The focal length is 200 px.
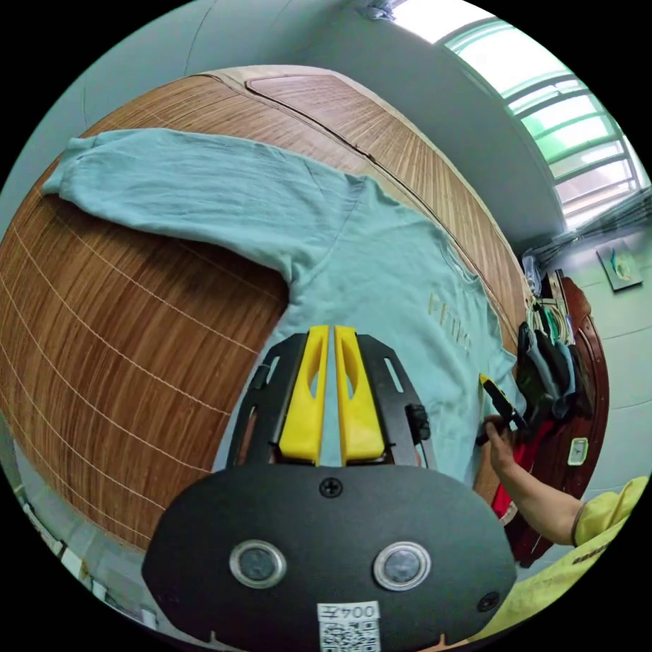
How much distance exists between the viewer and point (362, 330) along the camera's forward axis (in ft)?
0.840

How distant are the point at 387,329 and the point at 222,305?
0.213 metres

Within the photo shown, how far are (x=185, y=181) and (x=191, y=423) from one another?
0.290m

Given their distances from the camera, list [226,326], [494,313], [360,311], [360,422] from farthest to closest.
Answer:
1. [494,313]
2. [360,311]
3. [226,326]
4. [360,422]

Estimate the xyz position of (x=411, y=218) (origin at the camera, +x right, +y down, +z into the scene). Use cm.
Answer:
(17.4, -22.2, 35.5)

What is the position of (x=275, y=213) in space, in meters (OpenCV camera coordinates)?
(-0.065, -0.145, 0.230)

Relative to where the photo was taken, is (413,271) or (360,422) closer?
(360,422)

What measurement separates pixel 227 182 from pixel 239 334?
0.668 ft

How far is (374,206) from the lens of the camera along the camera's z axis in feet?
1.016

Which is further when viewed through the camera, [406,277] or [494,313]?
[494,313]

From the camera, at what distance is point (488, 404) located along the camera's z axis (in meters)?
0.407

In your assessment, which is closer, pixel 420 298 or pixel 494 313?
pixel 420 298

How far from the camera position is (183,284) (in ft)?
0.590

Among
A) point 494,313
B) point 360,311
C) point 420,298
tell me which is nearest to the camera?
point 360,311

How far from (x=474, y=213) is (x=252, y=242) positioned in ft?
3.243

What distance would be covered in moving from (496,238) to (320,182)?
3.537 feet

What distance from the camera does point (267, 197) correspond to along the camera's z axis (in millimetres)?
229

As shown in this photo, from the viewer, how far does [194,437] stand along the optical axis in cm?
15.6

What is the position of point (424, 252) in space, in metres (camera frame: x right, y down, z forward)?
(0.194, -0.147, 0.354)

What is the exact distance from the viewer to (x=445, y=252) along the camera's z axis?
0.388 m

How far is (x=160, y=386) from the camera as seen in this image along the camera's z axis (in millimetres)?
152

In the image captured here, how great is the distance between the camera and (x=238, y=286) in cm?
20.6

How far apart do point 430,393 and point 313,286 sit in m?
0.251
